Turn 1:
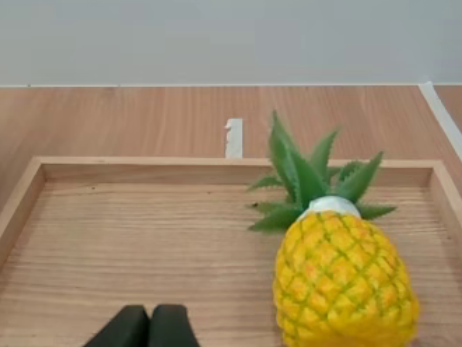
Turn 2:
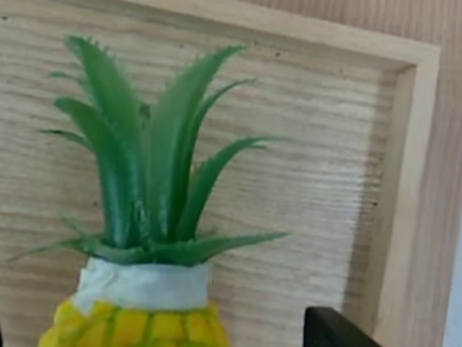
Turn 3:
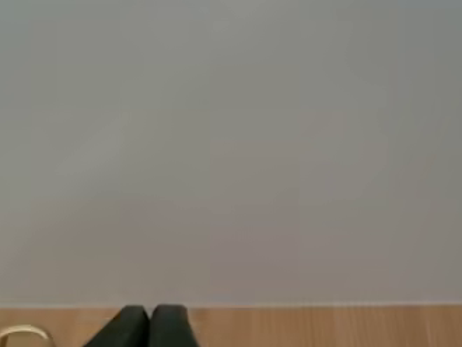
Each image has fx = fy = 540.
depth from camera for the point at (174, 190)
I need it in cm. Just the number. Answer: 45.9
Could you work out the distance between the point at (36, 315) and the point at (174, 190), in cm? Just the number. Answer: 24.1
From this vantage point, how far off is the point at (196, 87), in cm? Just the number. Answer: 39.1
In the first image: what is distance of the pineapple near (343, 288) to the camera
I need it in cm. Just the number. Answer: 20.4
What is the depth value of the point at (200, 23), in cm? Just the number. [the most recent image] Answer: 35.9
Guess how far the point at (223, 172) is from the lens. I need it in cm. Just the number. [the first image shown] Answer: 34.1
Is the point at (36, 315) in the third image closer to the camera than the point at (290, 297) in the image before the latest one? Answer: no
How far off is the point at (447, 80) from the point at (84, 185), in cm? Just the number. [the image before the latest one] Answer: 13.9
